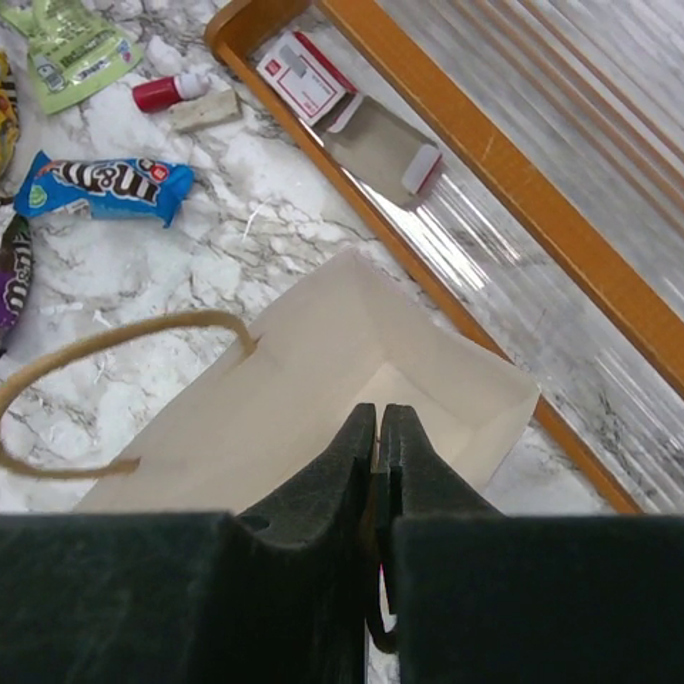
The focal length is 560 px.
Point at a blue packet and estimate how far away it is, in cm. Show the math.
Pixel: (113, 188)
Opposite edges: (24, 183), (186, 195)
Size in the image = sqrt((186 - 24)**2 + (195 - 183)**2) = 162 px
Actual size ~ 11.2 cm
Depth = focal length * actual size / size in the image = 560 * 11.2 / 162 = 38.7 cm
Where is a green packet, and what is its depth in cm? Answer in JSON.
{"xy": [79, 50], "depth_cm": 43.8}
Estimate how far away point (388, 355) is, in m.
0.385
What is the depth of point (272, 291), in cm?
41.0
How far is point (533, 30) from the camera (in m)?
0.418
